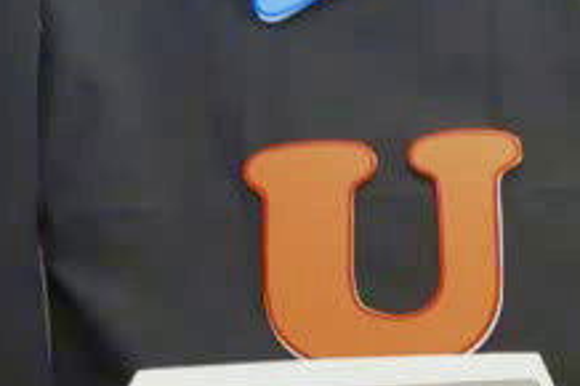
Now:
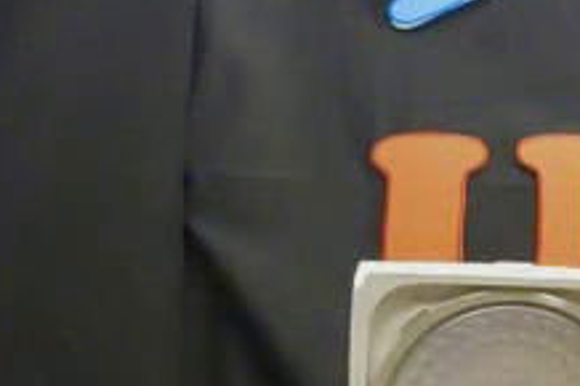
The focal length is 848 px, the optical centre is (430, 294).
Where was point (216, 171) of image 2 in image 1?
[79, 205]
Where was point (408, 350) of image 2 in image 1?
out of view
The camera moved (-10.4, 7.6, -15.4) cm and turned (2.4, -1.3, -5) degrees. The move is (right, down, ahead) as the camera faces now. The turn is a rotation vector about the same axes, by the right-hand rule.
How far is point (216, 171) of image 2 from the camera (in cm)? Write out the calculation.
Match in image 1: (79, 205)
Lens distortion: too large to triangulate
Depth ~ 117.4 cm
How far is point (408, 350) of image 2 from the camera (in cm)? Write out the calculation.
Match in image 1: out of view, so can't triangulate
Depth ~ 57.4 cm
